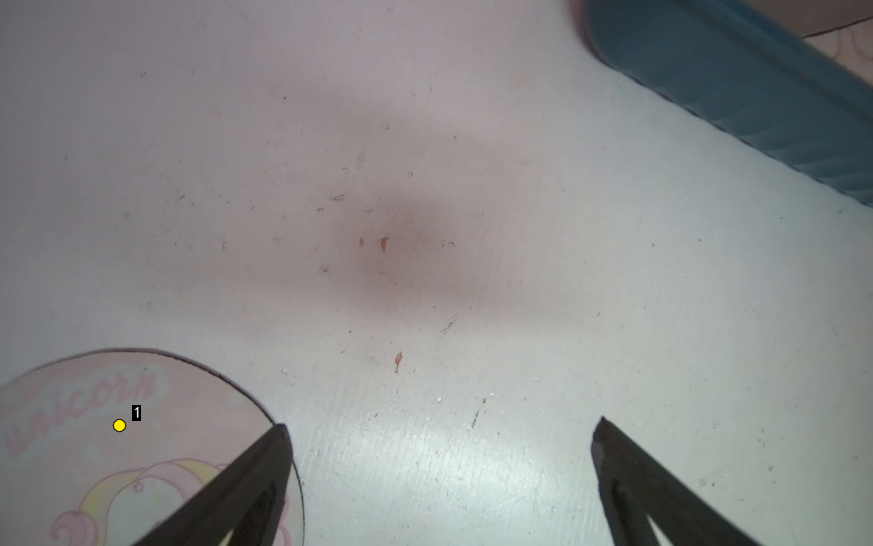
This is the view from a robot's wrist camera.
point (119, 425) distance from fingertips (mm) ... 173
